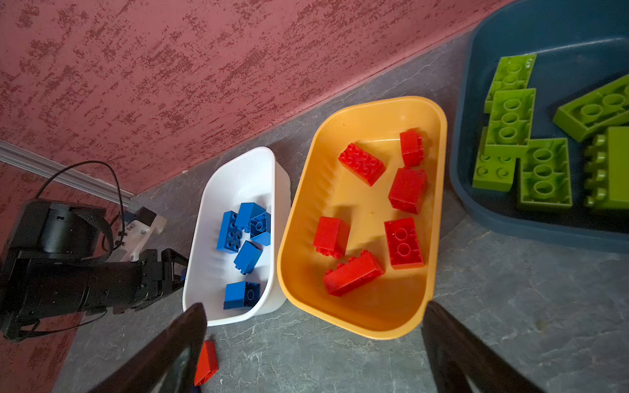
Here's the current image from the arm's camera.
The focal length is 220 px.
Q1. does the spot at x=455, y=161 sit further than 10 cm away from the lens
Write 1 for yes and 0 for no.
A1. 1

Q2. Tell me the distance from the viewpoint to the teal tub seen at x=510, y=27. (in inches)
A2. 10.0 in.

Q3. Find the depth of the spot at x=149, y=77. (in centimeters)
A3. 41.7 cm.

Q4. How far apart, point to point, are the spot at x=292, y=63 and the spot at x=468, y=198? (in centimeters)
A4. 35.6 cm.

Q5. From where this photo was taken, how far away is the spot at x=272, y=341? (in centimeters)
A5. 29.3 cm.

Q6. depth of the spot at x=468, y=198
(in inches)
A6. 7.4 in.

